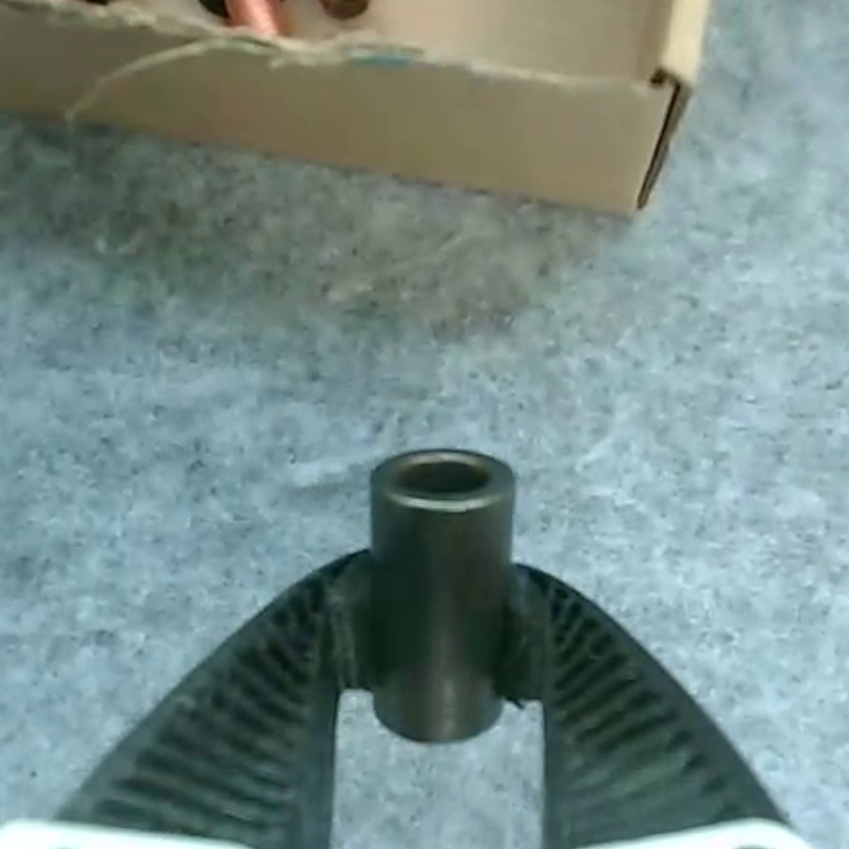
* **direct distance the cardboard box @ (426,120)–the dark sleeve @ (437,582) (metres):** 0.07
* **range to the dark sleeve @ (437,582) (metres):** 0.11
* **the dark sleeve @ (437,582) aperture needed (metres):** 0.02
* **the dark sleeve @ (437,582) measured length (metres):** 0.04
* **depth reading for the cardboard box @ (426,120) (metres):** 0.14
